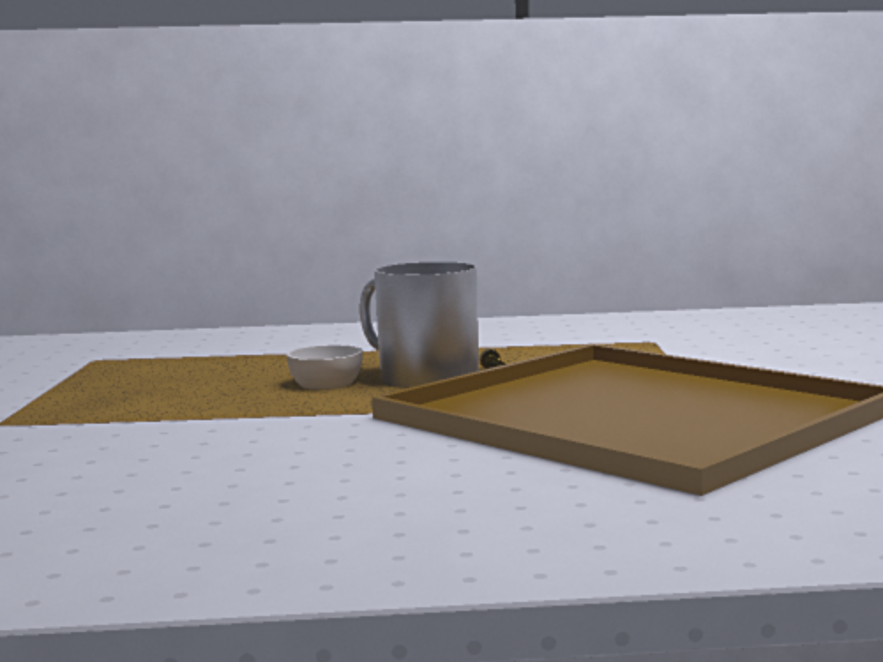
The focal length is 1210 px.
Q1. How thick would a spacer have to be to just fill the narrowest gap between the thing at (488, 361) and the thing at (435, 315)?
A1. 6 mm

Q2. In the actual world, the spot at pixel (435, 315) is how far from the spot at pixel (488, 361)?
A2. 89 mm

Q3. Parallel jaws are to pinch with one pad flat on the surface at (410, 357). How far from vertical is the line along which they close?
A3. 88 deg

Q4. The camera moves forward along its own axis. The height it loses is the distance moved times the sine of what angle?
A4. 10 deg

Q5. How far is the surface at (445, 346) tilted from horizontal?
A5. 89 deg

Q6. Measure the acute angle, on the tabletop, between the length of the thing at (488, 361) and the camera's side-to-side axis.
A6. 77 deg

